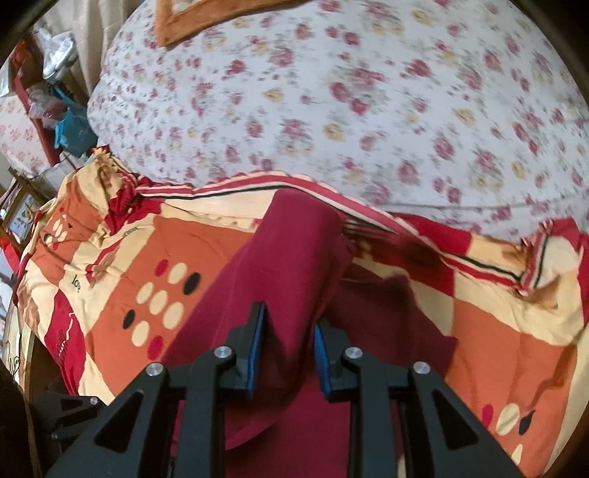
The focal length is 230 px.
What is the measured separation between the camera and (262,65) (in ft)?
0.777

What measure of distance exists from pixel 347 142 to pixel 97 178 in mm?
626

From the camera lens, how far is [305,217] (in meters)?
0.108

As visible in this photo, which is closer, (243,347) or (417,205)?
(243,347)

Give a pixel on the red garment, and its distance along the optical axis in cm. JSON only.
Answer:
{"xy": [279, 265], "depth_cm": 10.5}

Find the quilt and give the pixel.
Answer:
(515, 349)

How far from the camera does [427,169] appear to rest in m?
0.219

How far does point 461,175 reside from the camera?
200mm

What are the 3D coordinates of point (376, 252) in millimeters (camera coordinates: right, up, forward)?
(113, -1, 264)

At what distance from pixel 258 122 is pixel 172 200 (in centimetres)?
24.1

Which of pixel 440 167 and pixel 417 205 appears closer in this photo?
pixel 440 167

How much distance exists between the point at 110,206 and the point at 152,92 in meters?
0.298

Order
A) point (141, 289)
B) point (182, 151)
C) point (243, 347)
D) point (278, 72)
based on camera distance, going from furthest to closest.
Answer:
point (182, 151)
point (141, 289)
point (278, 72)
point (243, 347)

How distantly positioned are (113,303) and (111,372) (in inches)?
4.66

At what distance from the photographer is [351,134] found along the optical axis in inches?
9.54

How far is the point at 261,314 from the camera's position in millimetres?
99

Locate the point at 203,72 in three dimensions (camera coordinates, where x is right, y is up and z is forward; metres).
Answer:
(-0.137, 0.299, 0.272)

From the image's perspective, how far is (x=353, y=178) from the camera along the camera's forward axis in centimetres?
26.8

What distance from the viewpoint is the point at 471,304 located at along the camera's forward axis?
0.637 ft
